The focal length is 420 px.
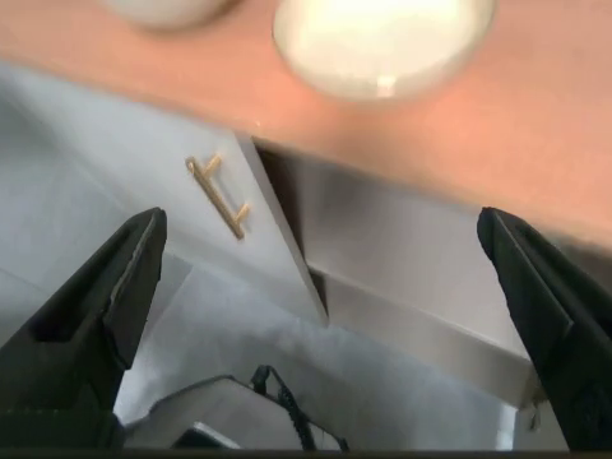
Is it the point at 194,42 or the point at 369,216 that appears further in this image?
the point at 369,216

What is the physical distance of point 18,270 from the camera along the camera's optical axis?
66.8cm

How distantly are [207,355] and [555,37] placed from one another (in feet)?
3.127

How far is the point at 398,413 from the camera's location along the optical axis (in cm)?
87.2

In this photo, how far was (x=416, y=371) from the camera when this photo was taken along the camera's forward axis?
0.893m

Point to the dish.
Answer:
(384, 37)

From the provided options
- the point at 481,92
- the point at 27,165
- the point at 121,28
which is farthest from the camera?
the point at 27,165

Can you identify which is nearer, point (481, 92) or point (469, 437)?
point (481, 92)

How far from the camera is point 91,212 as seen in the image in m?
0.745

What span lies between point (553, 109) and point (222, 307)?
0.926m

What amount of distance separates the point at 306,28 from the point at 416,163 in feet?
0.446

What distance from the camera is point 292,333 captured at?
1001 millimetres

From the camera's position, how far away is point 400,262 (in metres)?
0.614

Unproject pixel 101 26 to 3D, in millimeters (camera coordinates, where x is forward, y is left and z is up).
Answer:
(408, 202, 201)

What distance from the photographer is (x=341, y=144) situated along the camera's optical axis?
274 mm

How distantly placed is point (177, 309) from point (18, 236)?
1.647ft

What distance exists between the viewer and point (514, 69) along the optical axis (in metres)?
0.288

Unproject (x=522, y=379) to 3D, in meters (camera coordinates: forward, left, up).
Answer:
(0.732, -0.374, -0.259)
